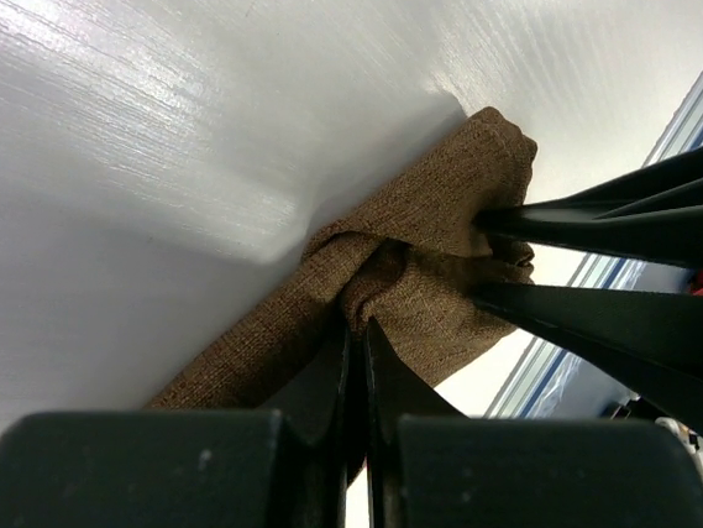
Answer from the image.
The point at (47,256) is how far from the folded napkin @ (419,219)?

Roughly 8.8 cm

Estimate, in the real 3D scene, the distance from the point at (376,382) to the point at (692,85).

Roughly 29.8 cm

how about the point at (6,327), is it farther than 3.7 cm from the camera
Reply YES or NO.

YES

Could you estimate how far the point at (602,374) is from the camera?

Roughly 49.6 cm

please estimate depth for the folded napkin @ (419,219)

Roughly 13.5 cm

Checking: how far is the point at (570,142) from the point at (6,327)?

Roughly 20.7 cm

